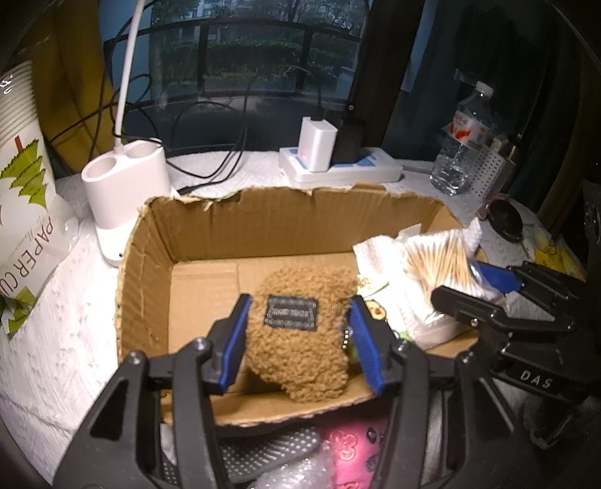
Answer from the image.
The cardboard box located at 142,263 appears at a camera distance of 11.6 centimetres.
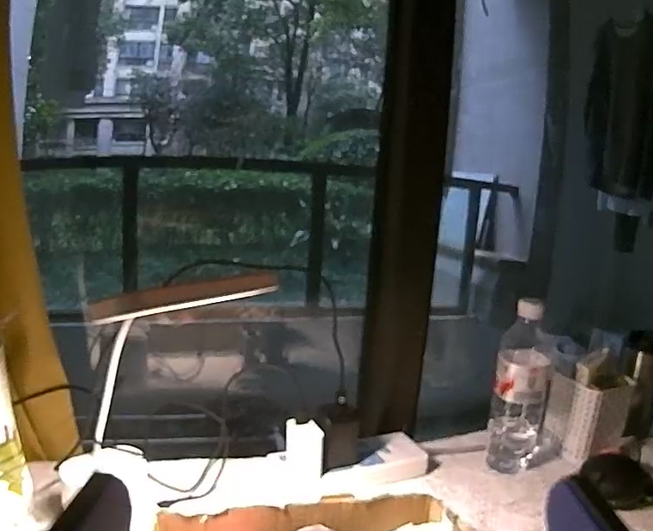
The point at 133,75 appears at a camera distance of 59.9 centimetres.
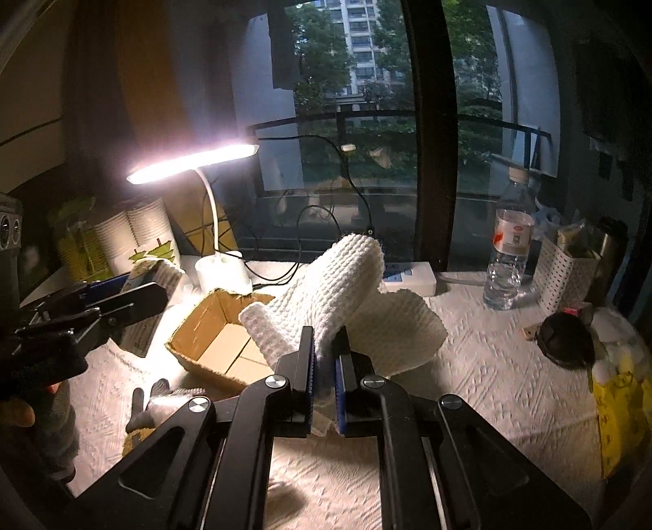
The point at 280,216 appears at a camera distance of 55.9 centimetres.
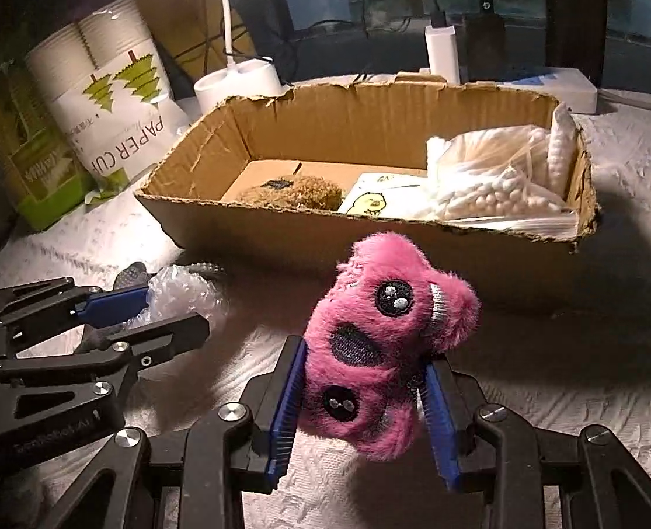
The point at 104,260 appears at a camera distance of 28.9 centimetres.
